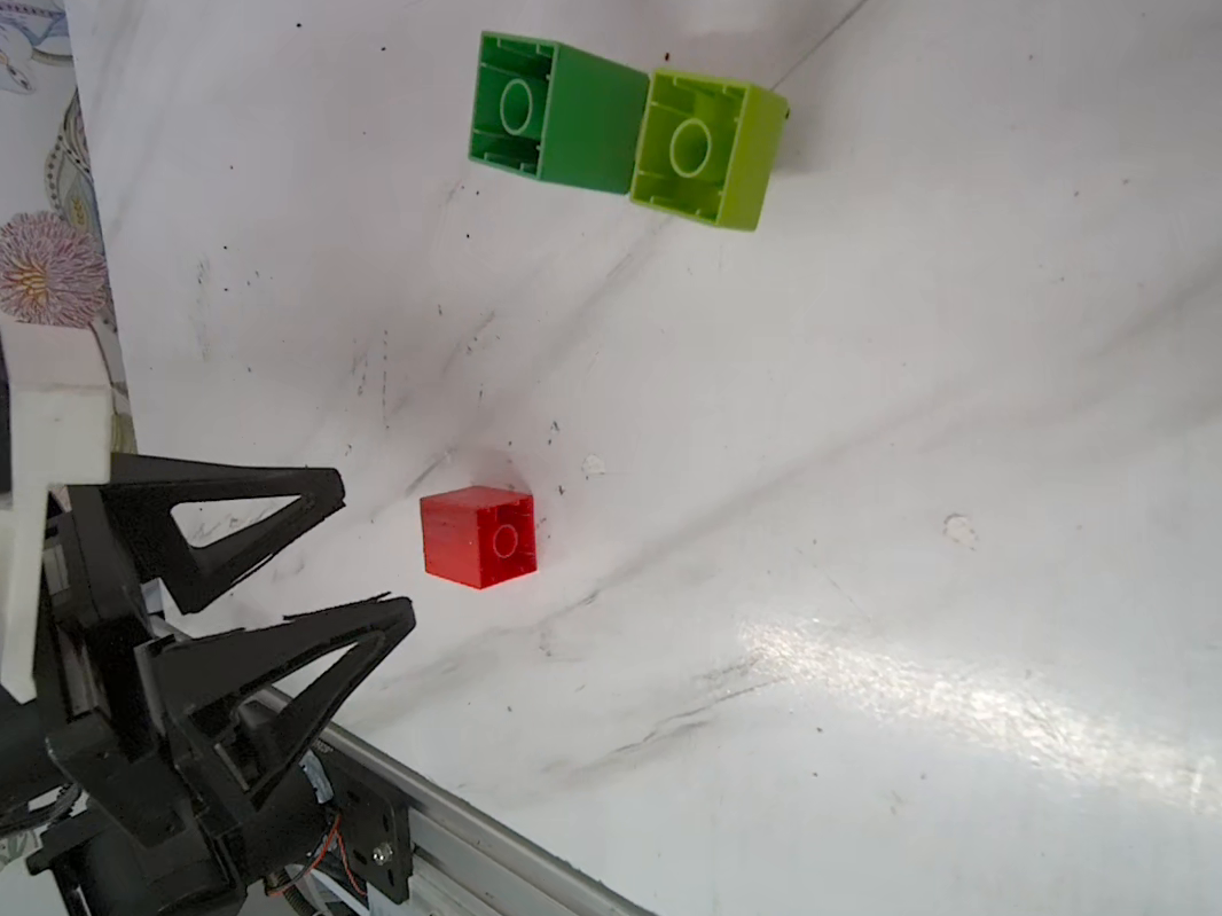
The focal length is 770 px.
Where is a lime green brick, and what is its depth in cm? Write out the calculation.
Location: (706, 149)
Opposite edges: (641, 132), (771, 164)
Span in pixels = √((771 - 641)² + (164 - 132)²) = 134 px
Physical span ≈ 3.7 cm
Depth = focal length · physical span / span in pixels = 770 · 3.7 / 134 = 21.3 cm
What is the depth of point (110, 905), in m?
0.413
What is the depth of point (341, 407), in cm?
41.7
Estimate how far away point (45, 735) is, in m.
0.199
